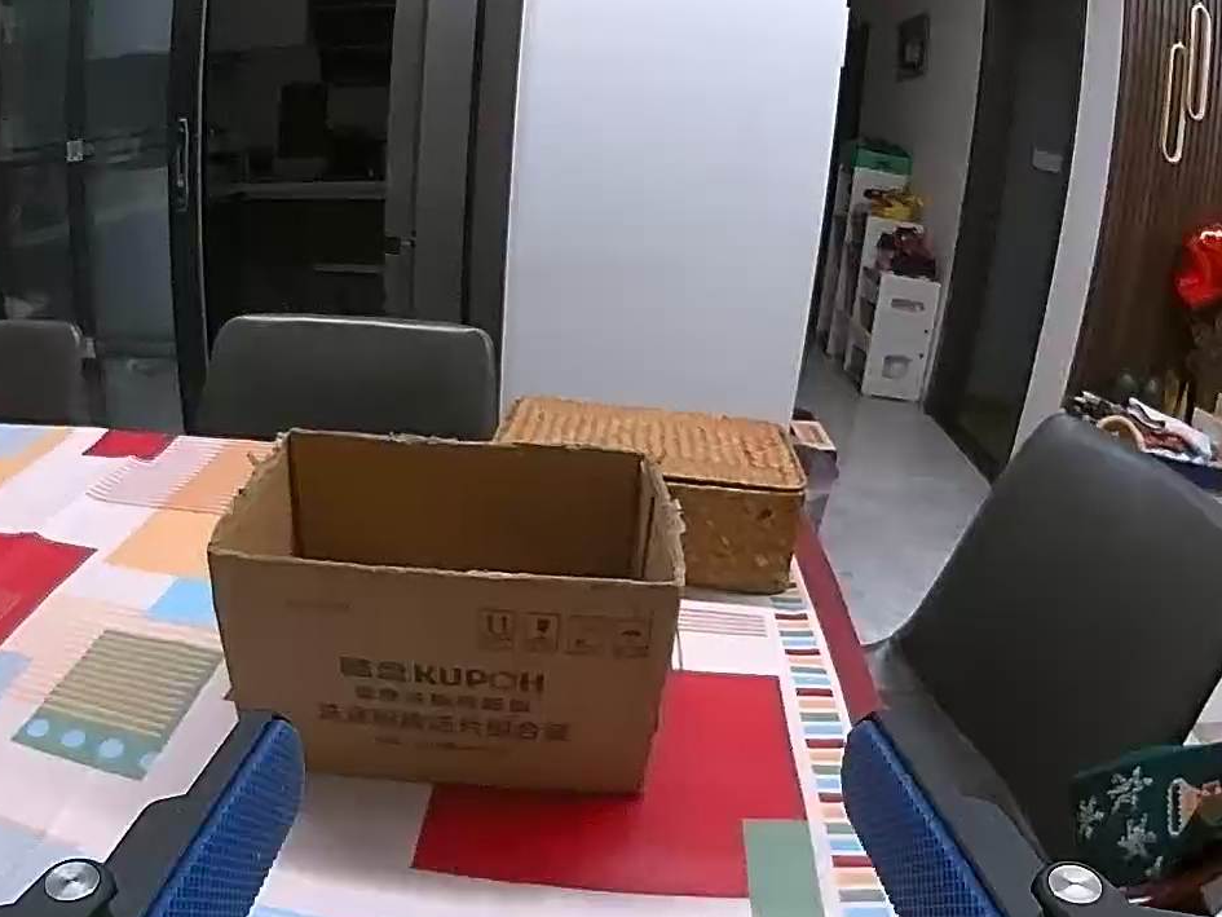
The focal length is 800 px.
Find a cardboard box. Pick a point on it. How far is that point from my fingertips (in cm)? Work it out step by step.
Where the fingertips would meet: pixel (580, 714), depth ≈ 12.9 cm
Cardboard box: pixel (449, 611), depth ≈ 36.5 cm
Forward = object depth - fingertip depth = 36.5 - 12.9 = 23.6 cm
Right of the fingertips ≈ -5.9 cm
Down from the fingertips ≈ 1.7 cm
Total distance = sqrt(forward^2 + right^2 + down^2) = sqrt(23.6^2 + (-5.9)^2 + 1.7^2) = 24.4 cm
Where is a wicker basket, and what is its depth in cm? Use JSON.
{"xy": [737, 476], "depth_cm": 61.6}
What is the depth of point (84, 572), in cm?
57.7
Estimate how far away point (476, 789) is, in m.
0.428
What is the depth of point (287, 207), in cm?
335.3
